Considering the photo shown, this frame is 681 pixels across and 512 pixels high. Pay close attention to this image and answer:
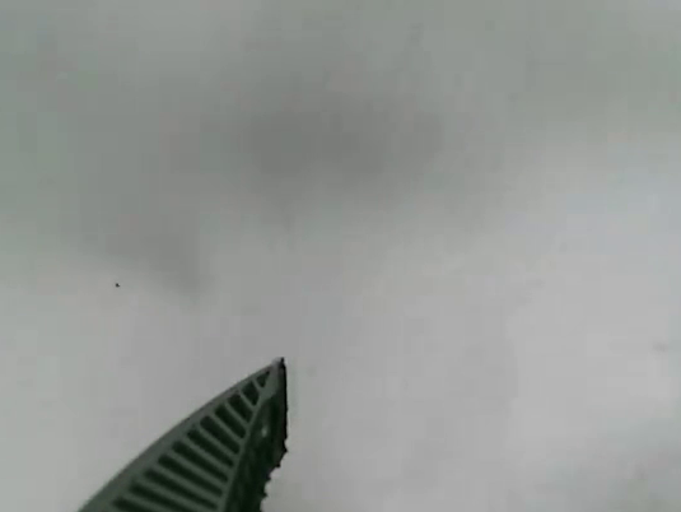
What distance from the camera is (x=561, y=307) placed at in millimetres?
152

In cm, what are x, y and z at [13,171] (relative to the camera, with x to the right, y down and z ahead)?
(-8.0, -2.1, 13.8)

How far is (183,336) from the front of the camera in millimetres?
146

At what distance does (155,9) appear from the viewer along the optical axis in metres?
0.13

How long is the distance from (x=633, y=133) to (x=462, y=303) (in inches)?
2.25

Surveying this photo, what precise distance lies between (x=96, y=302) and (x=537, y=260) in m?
0.11

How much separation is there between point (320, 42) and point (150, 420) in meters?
0.10

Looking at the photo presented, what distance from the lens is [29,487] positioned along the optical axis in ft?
0.49

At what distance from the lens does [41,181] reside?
13.8 cm

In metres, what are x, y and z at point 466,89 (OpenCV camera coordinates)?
(0.029, -0.038, 0.136)

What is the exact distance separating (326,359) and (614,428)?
8.1 centimetres

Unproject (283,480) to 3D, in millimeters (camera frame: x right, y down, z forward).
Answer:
(-15, 60, 153)

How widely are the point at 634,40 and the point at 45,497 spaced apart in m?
0.19

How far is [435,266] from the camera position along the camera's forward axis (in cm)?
14.6

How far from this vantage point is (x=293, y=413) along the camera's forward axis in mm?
150

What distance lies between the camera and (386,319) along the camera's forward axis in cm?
14.8

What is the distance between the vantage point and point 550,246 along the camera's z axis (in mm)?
149

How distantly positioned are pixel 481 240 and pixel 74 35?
0.358 feet
